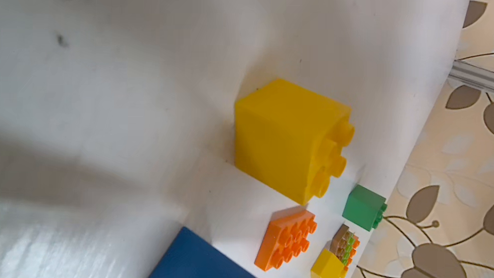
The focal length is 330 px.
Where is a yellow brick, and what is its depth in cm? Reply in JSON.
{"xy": [294, 129], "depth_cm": 12.4}
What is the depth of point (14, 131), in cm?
7.1
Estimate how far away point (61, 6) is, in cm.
6.9
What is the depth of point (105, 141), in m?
0.09
